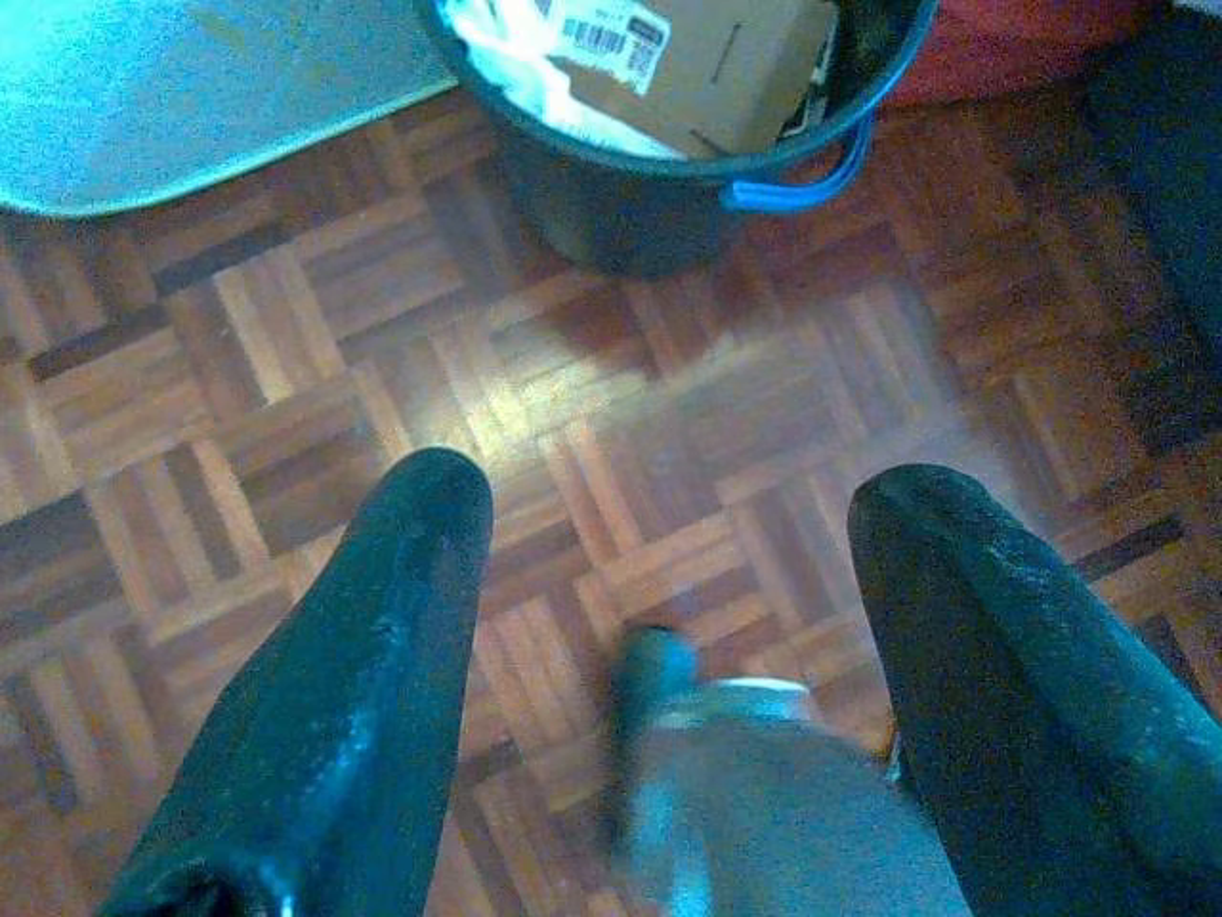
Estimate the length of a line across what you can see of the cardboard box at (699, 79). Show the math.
Actual size: about 15.7 cm
Edges: (573, 79), (808, 79)
Size in the image = 808 - 573 = 235 px
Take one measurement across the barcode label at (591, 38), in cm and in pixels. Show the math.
Actual size: about 4.2 cm
Edges: (564, 30), (622, 47)
Size in the image = sqrt((622 - 564)^2 + (47 - 30)^2) = 60 px
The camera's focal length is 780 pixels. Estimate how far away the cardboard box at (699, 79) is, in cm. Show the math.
Distance = focal length * actual size / size in the image = 780 * 15.7 / 235 = 52.1 cm
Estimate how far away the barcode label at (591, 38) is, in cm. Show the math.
Distance = focal length * actual size / size in the image = 780 * 4.2 / 60 = 54.6 cm
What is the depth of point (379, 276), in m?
0.67
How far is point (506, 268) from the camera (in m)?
0.66
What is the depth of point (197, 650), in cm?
65.2
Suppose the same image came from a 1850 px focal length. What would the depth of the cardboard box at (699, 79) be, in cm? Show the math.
Distance = focal length * actual size / size in the image = 1850 * 15.7 / 235 = 123.6 cm
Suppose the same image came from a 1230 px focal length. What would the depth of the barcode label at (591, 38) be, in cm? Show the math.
Distance = focal length * actual size / size in the image = 1230 * 4.2 / 60 = 86.1 cm
